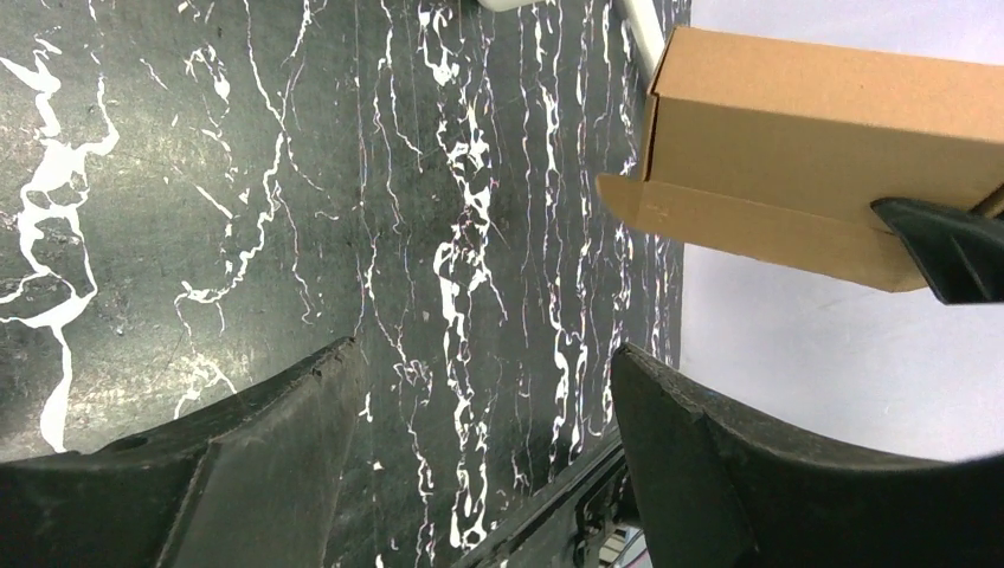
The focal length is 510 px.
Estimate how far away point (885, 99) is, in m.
0.25
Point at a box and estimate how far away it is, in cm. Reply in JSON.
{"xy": [799, 129], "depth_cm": 26.6}
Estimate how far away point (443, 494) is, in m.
0.33
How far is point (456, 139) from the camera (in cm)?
31.3
